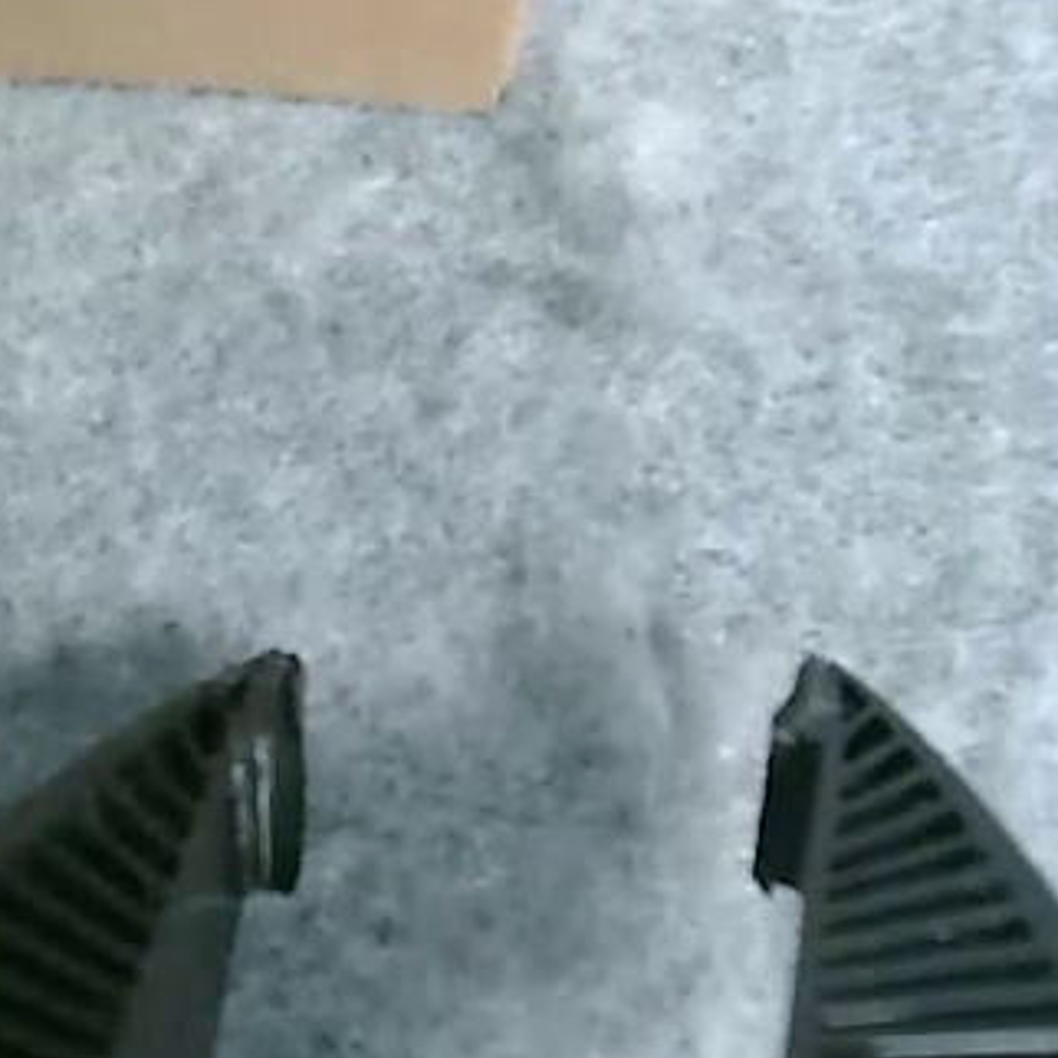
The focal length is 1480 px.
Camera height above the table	14 cm
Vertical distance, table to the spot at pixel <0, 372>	0 cm
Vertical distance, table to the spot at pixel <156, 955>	4 cm
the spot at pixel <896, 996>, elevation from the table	4 cm
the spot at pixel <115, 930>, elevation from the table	4 cm
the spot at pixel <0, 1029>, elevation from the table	5 cm
